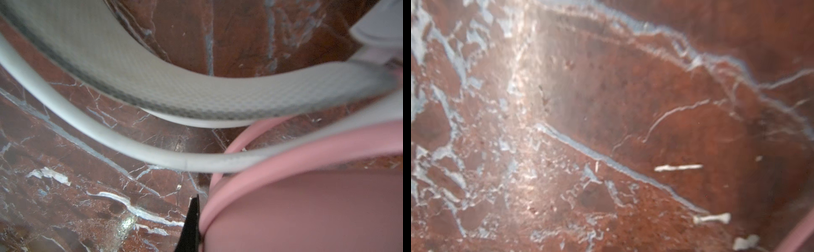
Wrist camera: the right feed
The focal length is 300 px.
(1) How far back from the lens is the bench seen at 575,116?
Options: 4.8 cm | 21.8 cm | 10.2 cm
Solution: 10.2 cm
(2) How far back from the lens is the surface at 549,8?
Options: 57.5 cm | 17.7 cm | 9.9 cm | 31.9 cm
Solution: 9.9 cm
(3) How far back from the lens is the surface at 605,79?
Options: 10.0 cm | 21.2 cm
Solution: 10.0 cm
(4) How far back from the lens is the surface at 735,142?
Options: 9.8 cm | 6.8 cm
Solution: 9.8 cm
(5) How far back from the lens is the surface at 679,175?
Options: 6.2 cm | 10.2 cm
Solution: 10.2 cm
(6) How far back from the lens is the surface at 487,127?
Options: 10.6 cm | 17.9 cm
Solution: 10.6 cm
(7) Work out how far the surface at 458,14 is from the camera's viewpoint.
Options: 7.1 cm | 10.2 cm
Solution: 10.2 cm
